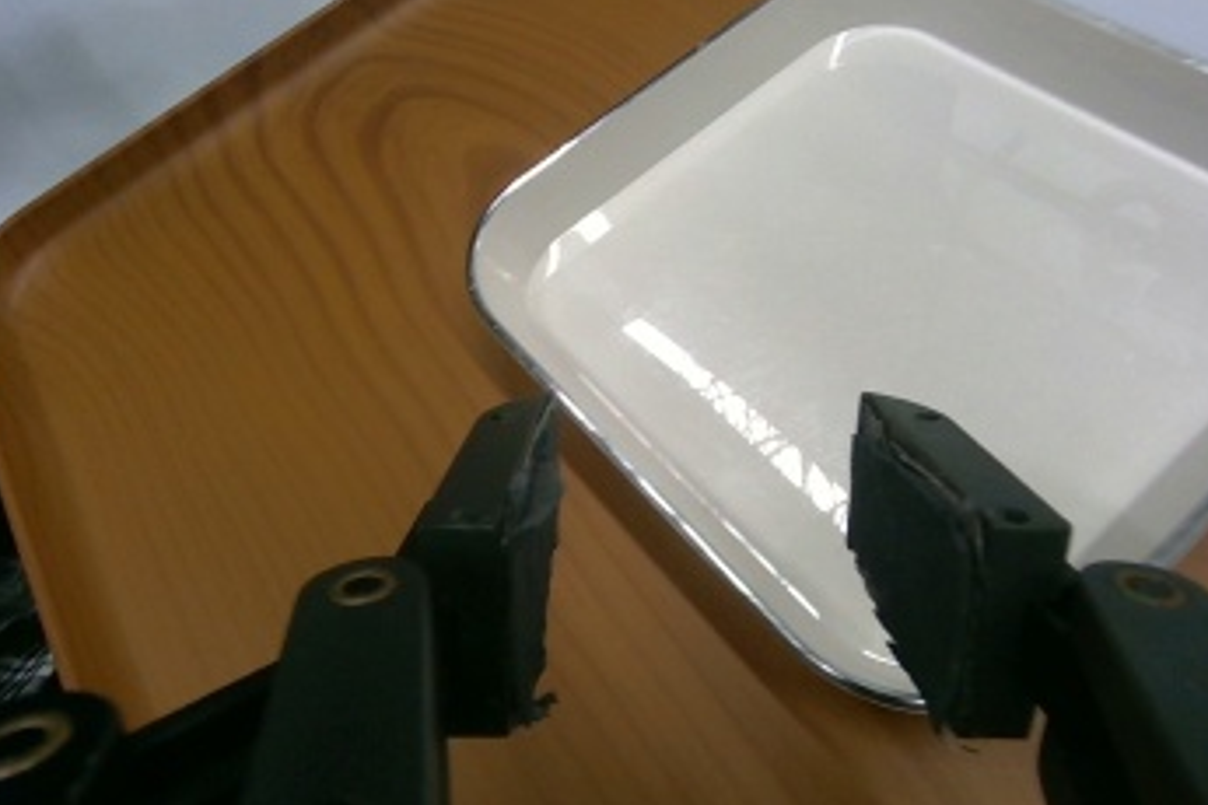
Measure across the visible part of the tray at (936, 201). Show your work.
Actual size ≈ 15.0 cm
Edges: (679, 528), (1177, 61)
Size in the image = √((1177 - 679)² + (528 - 61)²) = 683 px
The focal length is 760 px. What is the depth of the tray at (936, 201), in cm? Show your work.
Depth = focal length × actual size / size in the image = 760 × 15.0 / 683 = 16.7 cm
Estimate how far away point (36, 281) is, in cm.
23.5
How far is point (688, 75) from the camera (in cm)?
19.4
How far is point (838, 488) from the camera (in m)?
0.15
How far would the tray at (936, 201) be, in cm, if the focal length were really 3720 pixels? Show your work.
Depth = focal length × actual size / size in the image = 3720 × 15.0 / 683 = 81.7 cm
